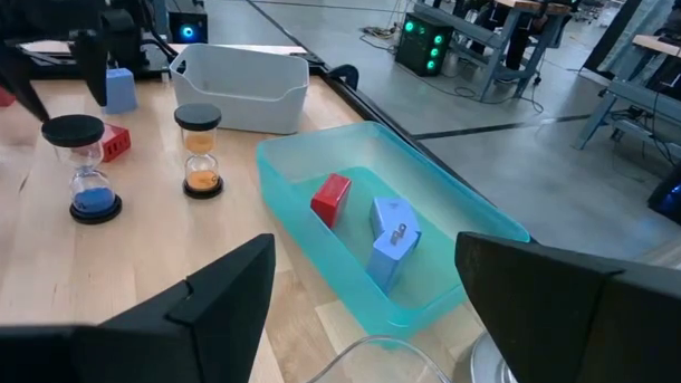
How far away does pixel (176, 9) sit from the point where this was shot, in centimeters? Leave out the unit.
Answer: 231.4
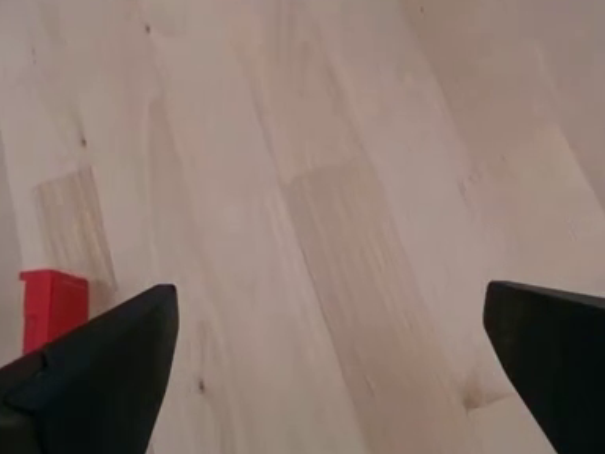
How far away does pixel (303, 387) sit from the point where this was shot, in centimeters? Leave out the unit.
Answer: 23.6
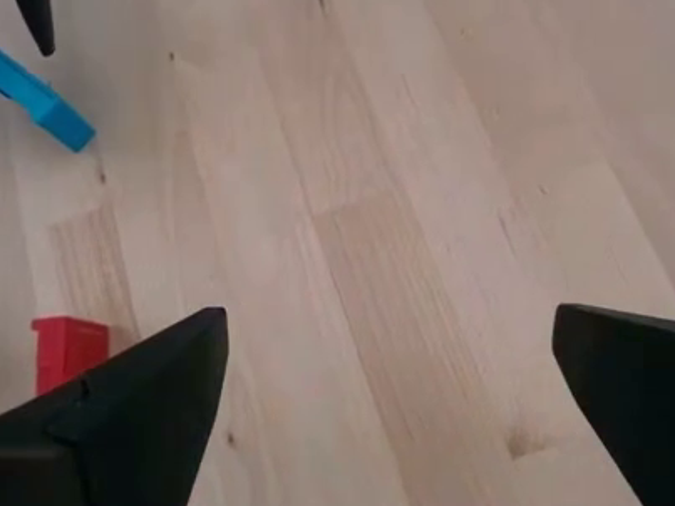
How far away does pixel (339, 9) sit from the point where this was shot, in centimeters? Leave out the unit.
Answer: 28.9
